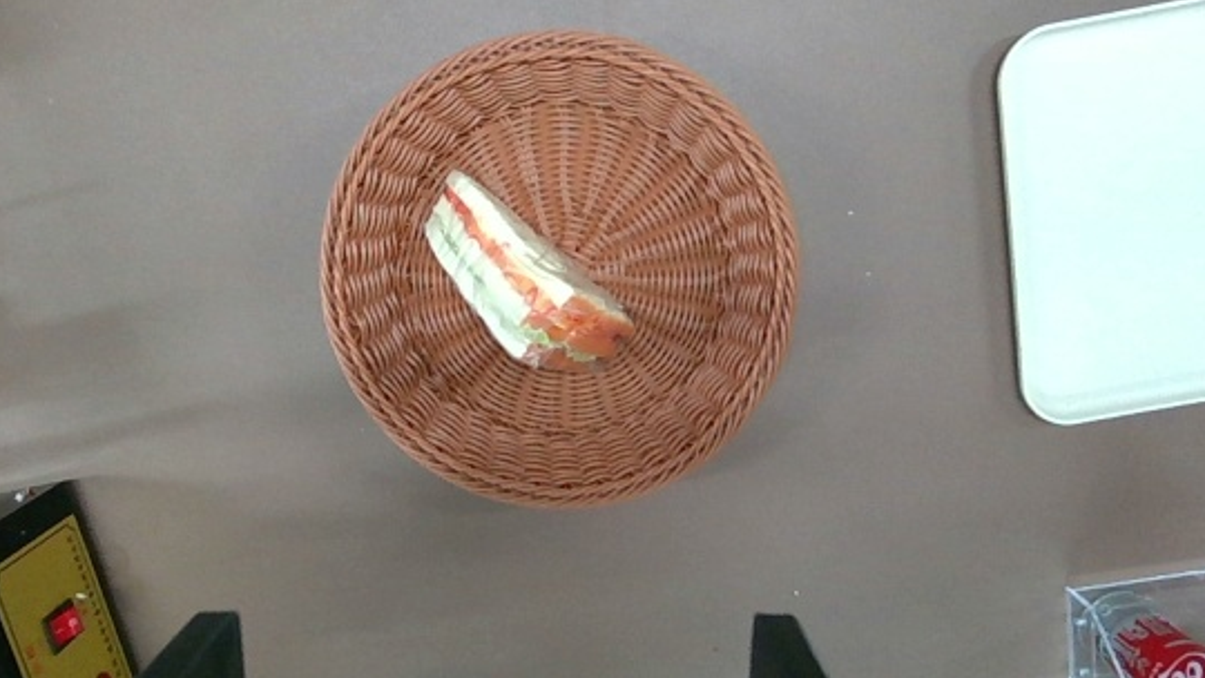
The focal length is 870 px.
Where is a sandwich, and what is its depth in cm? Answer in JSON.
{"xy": [525, 275], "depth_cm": 47.7}
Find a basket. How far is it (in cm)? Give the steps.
Pixel: (730, 362)
Opposite edges: (322, 269), (797, 269)
Span in pixels = 797 − 322 = 475 px
Actual span ≈ 29.2 cm
Distance = focal length × actual span ÷ span in pixels = 870 × 29.2 ÷ 475 = 53.5 cm
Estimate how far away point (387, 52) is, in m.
0.559
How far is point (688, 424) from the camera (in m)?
0.566
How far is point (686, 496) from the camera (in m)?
0.617
